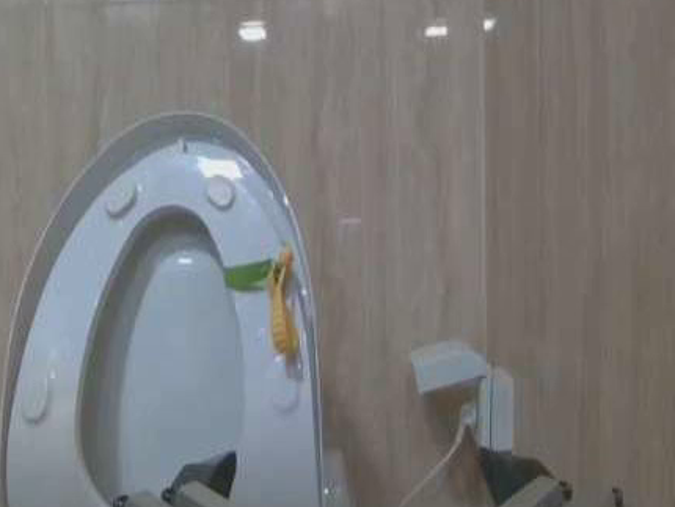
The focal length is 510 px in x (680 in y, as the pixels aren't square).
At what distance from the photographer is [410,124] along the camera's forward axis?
95.4 centimetres

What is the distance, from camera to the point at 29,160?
0.955 meters

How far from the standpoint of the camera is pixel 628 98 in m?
0.499

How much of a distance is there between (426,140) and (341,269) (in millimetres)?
239

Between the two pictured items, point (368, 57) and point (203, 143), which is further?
point (368, 57)

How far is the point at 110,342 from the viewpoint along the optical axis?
0.644 metres

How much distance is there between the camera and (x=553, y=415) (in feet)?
2.130

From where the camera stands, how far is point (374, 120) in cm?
95.4

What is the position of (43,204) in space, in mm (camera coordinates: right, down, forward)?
(-553, -68, 953)

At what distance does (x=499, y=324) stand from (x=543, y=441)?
0.212 meters

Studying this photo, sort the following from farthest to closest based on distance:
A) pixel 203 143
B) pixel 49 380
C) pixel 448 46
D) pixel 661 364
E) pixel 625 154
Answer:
1. pixel 448 46
2. pixel 203 143
3. pixel 49 380
4. pixel 625 154
5. pixel 661 364

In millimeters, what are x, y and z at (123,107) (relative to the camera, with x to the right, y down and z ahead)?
(-397, -202, 953)

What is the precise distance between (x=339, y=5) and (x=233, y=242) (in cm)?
47.4

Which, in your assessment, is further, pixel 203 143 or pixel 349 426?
pixel 349 426

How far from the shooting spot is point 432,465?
36.96 inches

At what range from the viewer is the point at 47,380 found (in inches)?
23.62

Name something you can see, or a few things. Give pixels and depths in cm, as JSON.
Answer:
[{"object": "lid", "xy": [171, 335], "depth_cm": 66.8}]

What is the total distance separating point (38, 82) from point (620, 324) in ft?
3.279
